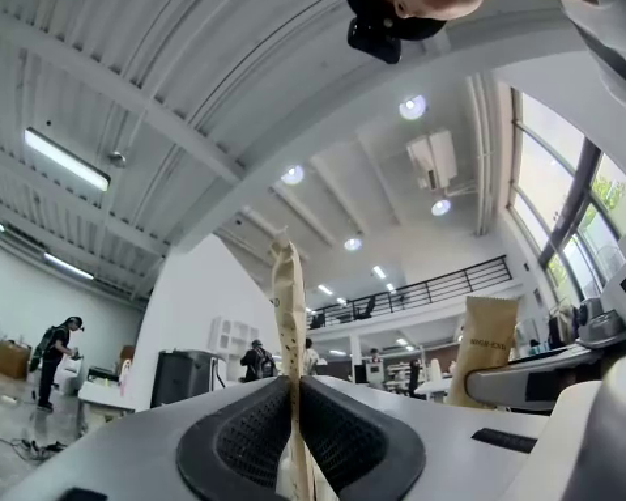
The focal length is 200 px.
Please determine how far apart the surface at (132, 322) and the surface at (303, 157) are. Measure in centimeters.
493.3 centimeters
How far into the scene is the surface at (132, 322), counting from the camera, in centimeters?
325.8 centimeters
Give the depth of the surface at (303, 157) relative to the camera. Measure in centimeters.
152.7 centimeters
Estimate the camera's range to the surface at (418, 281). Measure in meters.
6.063 meters
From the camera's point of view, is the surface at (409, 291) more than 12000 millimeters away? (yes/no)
no
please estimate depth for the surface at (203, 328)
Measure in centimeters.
289.3 centimeters
